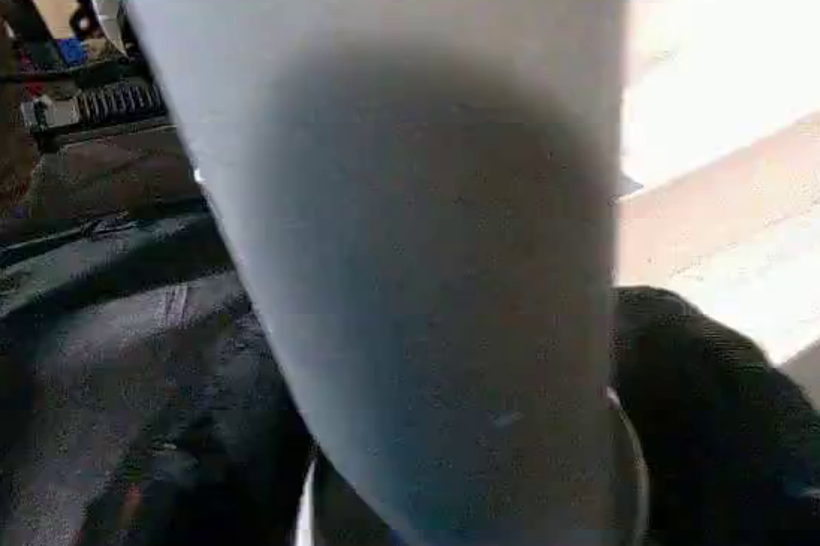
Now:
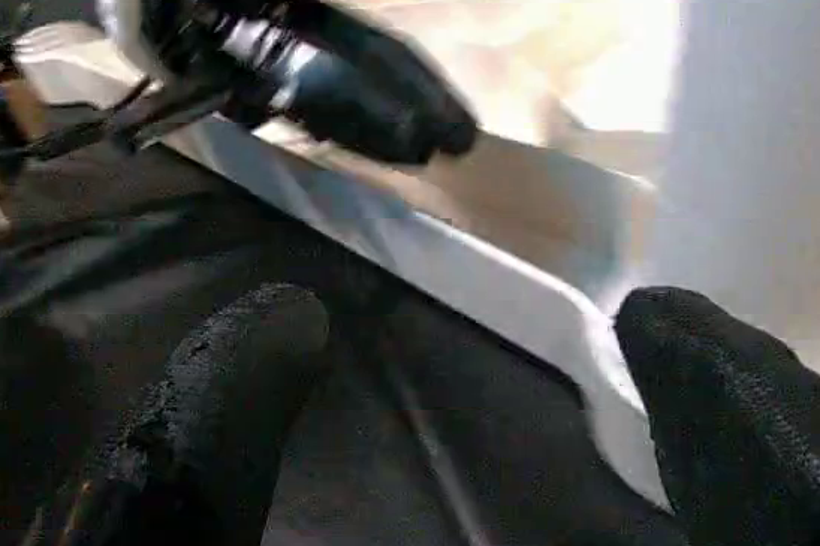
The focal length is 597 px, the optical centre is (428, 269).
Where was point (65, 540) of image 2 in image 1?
on the gripper
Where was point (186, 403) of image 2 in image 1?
on the gripper
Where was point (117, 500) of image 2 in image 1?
on the gripper
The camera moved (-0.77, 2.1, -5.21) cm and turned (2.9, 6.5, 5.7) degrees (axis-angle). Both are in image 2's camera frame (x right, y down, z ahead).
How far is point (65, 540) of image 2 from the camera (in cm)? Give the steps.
Match in image 1: it moves with the camera, so can't triangulate
Depth: about 5.7 cm
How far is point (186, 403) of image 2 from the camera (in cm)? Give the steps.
Match in image 1: it moves with the camera, so can't triangulate
Depth: about 7.3 cm
